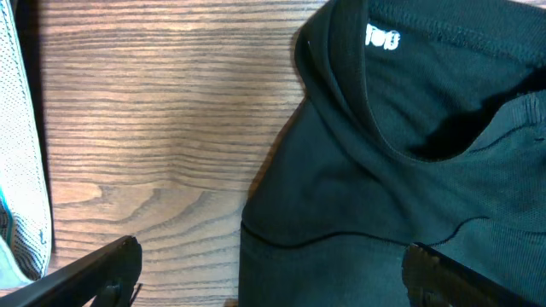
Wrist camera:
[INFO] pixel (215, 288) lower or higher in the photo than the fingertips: lower
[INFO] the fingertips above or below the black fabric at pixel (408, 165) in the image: below
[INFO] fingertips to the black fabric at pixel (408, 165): 9.3 cm
